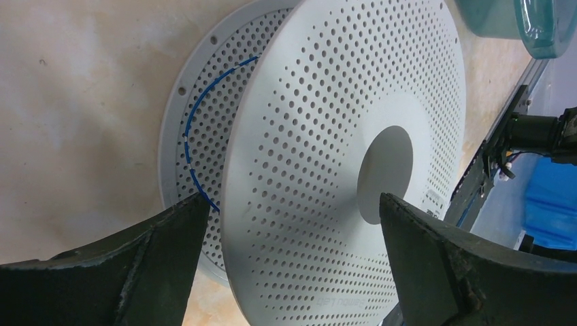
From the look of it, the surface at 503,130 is 49cm from the camera.
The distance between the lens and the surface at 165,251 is 10cm.
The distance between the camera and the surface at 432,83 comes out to 17cm.
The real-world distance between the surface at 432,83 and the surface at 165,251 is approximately 16cm.
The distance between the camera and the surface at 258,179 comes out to 10cm.
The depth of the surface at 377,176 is 18cm.
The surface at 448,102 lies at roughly 19cm from the camera.
